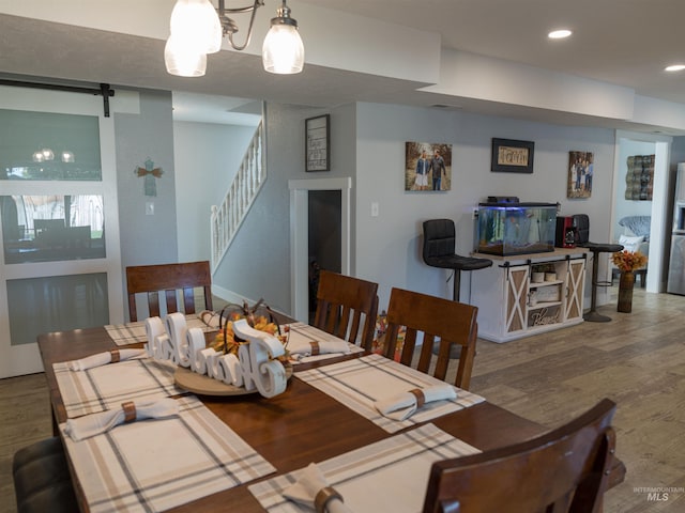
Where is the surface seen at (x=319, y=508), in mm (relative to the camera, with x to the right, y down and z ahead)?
(-41, 448, 891)

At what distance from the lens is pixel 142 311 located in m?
3.94

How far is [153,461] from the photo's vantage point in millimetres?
1073

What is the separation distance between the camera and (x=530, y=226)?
4.60 metres

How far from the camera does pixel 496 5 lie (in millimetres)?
2641

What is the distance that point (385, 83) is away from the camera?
3.13m

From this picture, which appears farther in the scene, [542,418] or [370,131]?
[370,131]

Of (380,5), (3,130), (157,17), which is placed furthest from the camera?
(3,130)

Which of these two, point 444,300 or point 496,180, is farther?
point 496,180

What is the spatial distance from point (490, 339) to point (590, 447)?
12.8 feet

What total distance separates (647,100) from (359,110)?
3.38 meters

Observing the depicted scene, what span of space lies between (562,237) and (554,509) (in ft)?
15.7

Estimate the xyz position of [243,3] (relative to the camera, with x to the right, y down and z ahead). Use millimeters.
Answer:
(-483, -1235, 2445)

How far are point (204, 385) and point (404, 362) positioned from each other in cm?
70

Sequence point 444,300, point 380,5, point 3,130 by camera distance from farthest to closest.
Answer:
point 3,130 > point 380,5 > point 444,300

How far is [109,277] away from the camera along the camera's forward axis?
3811mm

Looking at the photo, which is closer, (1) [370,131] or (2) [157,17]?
(2) [157,17]

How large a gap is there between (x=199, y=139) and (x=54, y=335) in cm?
559

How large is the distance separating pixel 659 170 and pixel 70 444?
7447 mm

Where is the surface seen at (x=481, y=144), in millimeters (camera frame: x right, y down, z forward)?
(1271, -1026, 4598)

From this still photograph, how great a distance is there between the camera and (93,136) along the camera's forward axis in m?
3.66

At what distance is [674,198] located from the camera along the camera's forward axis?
6562mm

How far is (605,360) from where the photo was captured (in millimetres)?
4000
